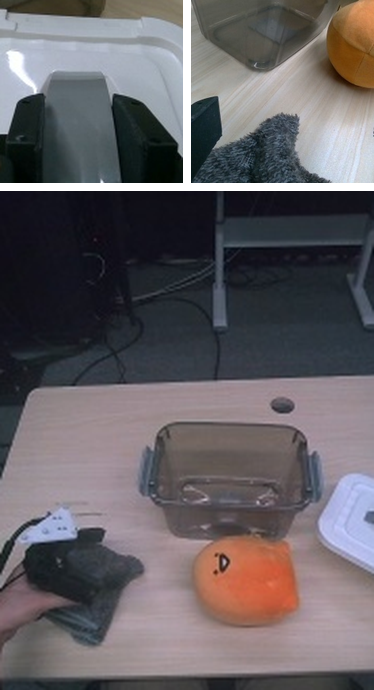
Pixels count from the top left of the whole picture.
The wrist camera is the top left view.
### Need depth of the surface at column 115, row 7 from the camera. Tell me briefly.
Maybe 32.7 cm.

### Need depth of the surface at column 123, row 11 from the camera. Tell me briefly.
Maybe 32.1 cm.

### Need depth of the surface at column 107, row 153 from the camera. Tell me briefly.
Maybe 8.7 cm.

